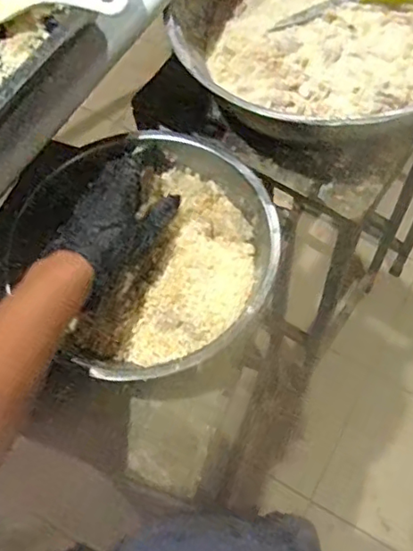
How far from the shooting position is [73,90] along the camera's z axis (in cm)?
49.4

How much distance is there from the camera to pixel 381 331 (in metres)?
1.27

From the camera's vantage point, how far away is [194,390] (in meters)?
0.53

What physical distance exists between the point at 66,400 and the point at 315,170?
1.105 feet

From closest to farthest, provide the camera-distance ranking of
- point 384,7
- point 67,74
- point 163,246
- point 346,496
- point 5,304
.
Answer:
point 5,304 → point 67,74 → point 163,246 → point 384,7 → point 346,496

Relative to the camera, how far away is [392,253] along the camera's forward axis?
4.201 ft

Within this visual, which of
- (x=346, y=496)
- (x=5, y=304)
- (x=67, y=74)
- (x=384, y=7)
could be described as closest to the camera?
(x=5, y=304)

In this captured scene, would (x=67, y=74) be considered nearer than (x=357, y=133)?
Yes

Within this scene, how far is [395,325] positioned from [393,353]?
9.5 cm

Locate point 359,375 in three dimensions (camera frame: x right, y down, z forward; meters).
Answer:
(0.332, 0.216, 1.230)

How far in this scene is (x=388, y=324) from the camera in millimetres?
1293

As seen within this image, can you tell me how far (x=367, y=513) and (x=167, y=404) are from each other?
2.601ft

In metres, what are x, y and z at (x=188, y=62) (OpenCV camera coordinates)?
(-0.016, -0.195, 0.522)

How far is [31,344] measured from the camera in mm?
405

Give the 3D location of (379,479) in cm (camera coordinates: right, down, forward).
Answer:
(35.2, 41.3, 115.7)

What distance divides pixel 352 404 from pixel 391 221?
0.42 m

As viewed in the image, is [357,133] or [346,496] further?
[346,496]

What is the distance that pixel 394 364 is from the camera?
3.996ft

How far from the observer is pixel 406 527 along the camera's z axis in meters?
1.13

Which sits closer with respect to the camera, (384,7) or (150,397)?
(150,397)

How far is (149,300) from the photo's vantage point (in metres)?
0.52

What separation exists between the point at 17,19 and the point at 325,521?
1.04 metres

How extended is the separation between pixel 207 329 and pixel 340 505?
811mm
